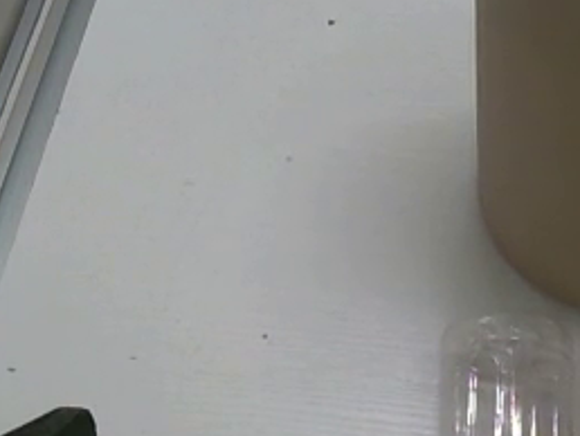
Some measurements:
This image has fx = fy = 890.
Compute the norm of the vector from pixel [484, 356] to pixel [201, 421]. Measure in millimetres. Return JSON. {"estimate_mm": 150}
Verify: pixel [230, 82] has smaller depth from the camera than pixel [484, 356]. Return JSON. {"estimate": false}
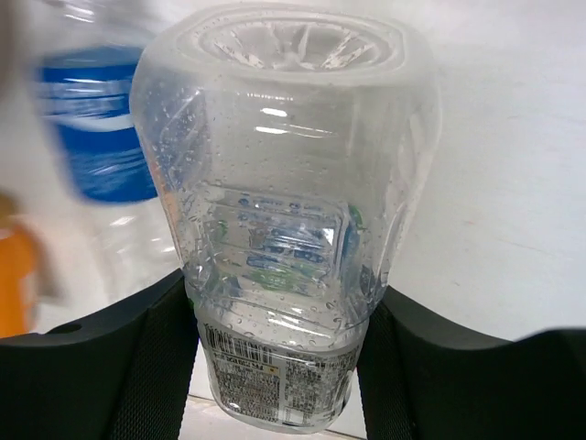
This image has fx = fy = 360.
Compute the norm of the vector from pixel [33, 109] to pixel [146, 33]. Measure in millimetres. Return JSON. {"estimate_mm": 103}
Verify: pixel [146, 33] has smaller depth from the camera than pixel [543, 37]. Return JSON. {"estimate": false}
